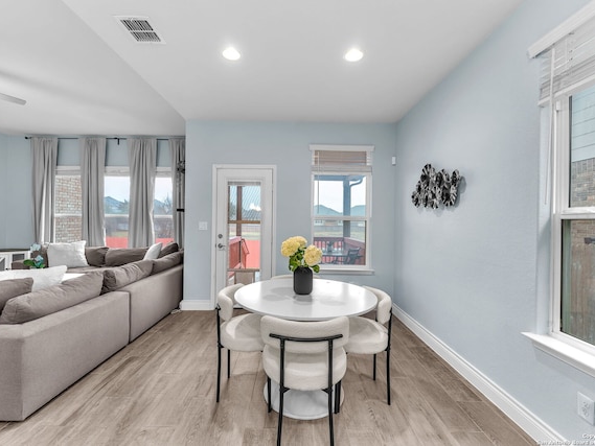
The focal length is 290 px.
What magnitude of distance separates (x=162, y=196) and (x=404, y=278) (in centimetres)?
442

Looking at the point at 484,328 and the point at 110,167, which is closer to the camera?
the point at 484,328

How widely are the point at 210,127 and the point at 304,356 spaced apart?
336 cm

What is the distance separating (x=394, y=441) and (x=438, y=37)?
8.96ft

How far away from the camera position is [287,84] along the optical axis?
115 inches

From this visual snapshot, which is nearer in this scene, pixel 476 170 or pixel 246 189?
pixel 476 170

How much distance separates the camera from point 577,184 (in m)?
1.59

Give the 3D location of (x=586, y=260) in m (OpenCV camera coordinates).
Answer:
(1.49, 0.19, 1.53)

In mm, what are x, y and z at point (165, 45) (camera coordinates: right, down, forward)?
(-1037, -1396, 2254)

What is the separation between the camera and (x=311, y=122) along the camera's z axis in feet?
13.3

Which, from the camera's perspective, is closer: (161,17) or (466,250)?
(161,17)

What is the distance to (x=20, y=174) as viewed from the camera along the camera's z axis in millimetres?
5291

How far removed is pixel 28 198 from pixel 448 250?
694 cm

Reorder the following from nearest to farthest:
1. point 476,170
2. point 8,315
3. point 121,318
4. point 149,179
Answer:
point 8,315 < point 476,170 < point 121,318 < point 149,179

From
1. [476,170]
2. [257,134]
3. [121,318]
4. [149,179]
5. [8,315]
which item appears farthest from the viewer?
[149,179]

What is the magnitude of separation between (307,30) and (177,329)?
10.7ft

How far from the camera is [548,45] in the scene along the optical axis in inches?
63.4

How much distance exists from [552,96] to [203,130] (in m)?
3.64

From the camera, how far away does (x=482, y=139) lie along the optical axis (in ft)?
7.19

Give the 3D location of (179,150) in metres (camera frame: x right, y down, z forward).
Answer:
(-2.17, -1.32, 5.27)

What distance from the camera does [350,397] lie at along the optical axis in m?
2.09

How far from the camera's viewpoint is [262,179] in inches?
160

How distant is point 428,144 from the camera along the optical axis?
3094 mm
